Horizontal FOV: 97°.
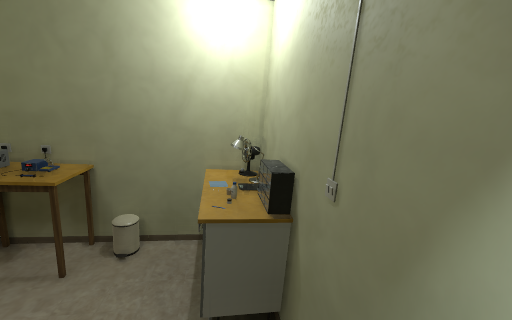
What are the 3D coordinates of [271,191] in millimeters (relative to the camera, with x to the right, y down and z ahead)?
(104, 211, 1515)

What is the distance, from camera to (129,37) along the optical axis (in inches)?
85.93

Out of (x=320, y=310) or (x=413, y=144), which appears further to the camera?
(x=320, y=310)

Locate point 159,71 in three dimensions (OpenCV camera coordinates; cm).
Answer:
(-97.5, -89.5, 229.0)

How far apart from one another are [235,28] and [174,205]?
203.4cm

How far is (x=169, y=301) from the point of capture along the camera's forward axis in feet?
6.11

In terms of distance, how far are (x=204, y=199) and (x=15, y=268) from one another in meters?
1.98

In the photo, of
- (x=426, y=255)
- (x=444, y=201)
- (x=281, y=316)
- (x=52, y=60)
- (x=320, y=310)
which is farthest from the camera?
(x=52, y=60)

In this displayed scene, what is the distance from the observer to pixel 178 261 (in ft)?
7.70

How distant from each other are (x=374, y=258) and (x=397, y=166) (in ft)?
1.05

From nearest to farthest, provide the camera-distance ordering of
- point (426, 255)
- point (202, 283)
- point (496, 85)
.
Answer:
point (496, 85) < point (426, 255) < point (202, 283)

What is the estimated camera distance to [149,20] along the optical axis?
85.82 inches

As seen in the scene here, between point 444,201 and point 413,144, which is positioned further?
point 413,144

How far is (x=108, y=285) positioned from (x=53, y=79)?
1972 mm

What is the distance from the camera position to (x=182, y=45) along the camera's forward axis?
7.462 feet

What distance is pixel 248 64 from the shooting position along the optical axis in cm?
242.0

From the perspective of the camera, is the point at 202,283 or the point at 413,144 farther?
the point at 202,283

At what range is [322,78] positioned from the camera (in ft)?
3.91

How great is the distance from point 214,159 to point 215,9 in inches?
60.19

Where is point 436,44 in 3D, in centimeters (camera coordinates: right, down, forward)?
(45.9, -29.3, 57.6)

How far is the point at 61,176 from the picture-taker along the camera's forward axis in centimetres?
194.7

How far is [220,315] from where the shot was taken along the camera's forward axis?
159.7 cm

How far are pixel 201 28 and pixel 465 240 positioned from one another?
2528 mm
